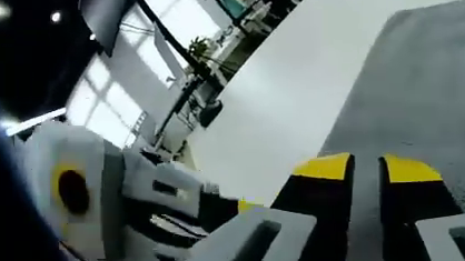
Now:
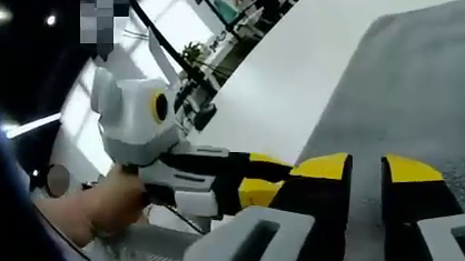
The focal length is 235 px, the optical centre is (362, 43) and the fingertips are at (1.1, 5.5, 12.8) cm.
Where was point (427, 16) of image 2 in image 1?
[448, 10]
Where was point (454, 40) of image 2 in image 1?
out of view
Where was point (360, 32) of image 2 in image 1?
[377, 29]
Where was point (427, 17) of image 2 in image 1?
[448, 11]
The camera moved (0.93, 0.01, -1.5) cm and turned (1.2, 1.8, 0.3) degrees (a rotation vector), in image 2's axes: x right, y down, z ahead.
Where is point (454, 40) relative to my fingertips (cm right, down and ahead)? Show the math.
In image 1: out of view, so can't triangulate
Estimated depth ≈ 22.1 cm
Right of the camera ≈ 9.1 cm
Down from the camera ≈ -0.2 cm
Offset = (right, down, depth) - fingertips = (9.1, -0.2, 22.1) - (1.1, 5.5, 12.8) = (8.0, -5.7, 9.3) cm
Between the fingers? no
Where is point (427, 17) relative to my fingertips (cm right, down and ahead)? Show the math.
In image 1: (448, 11)
Lens distortion: small
With the camera's turn undone = (448, 11) rotated by (-1.2, -1.8, -0.3) degrees = (439, 16)
Shift in x = 439 - 427 = 12 px
Pixels from centre = 439 - 362 = 77 px
Depth = (focal length × move right - pixels from centre × move ahead) / shift = (235 × 0.93 - 77 × (-1.5)) / 12 = (218.55 - (-115.5)) / 12 = 334.05 / 12 = 27.8 cm
Right of the camera ≈ 8.0 cm
Down from the camera ≈ -3.2 cm
Offset = (right, down, depth) - fingertips = (8.0, -3.2, 27.8) - (1.1, 5.5, 12.8) = (6.9, -8.7, 15.0) cm
Between the fingers? no
